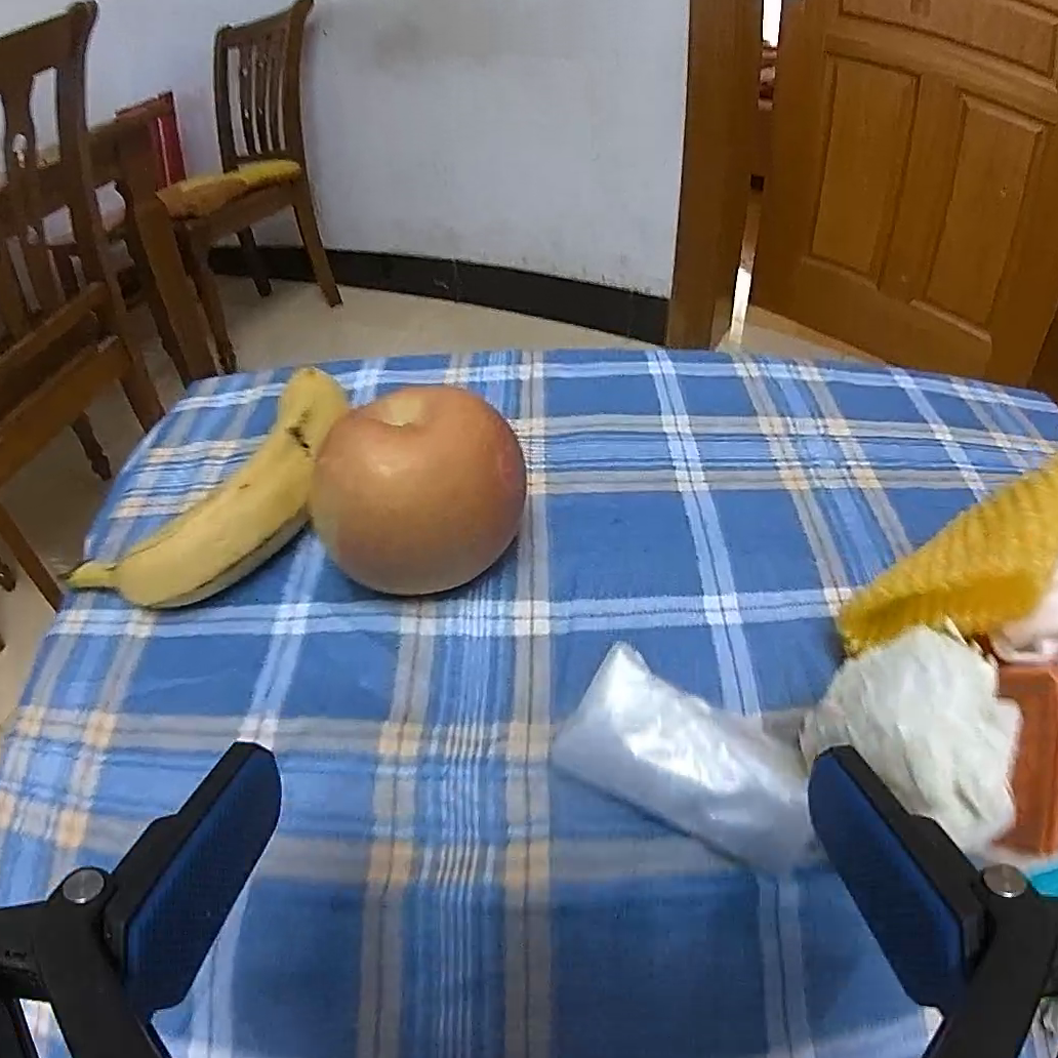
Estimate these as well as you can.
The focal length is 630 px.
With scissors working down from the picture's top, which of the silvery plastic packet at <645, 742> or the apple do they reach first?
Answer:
the apple
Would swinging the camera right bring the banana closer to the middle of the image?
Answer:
no
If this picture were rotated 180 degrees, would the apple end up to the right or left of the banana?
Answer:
left
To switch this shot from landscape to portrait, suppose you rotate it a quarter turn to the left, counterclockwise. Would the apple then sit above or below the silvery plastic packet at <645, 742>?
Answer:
below
